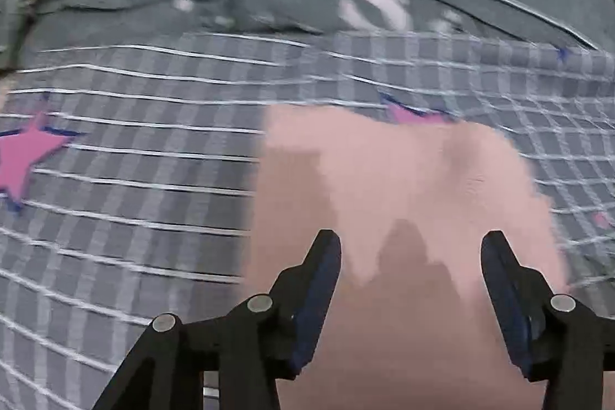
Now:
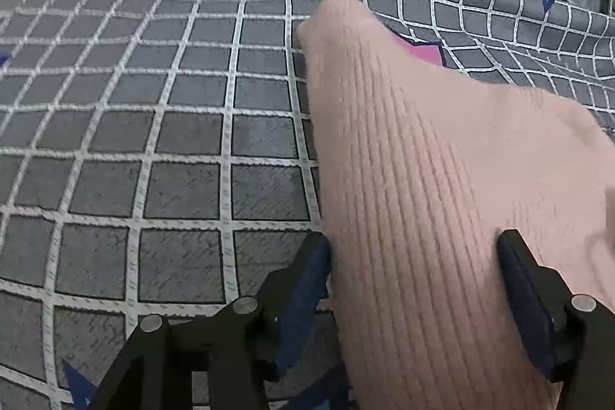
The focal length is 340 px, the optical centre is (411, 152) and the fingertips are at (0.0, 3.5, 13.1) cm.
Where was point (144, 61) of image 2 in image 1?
[189, 145]
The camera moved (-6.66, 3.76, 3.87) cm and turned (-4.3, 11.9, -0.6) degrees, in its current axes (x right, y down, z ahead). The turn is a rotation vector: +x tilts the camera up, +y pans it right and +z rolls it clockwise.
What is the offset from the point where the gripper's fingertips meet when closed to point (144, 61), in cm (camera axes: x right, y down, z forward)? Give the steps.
Match in image 1: (189, 145)
Lens distortion: too large to triangulate
Depth ≈ 17.2 cm
Right of the camera ≈ -18.2 cm
Down from the camera ≈ -6.2 cm
From the fingertips = (right, down, depth) - fingertips = (-18.2, -6.2, 17.2) - (0.0, 3.5, 13.1) = (-18.2, -9.7, 4.1) cm
Between the fingers? no
